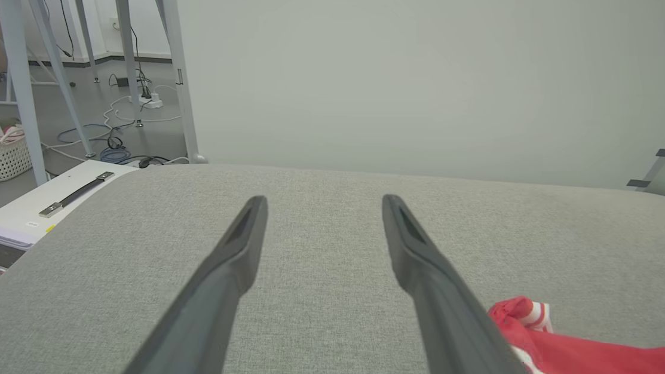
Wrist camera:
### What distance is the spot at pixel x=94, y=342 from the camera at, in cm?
21.5

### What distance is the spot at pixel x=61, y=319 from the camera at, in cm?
22.7

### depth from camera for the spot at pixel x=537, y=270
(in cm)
33.0

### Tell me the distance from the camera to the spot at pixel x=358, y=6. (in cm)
55.1

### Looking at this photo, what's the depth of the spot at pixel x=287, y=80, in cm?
62.5

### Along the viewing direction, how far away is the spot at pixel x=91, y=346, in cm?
21.2

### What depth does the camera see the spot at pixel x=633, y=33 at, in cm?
57.8

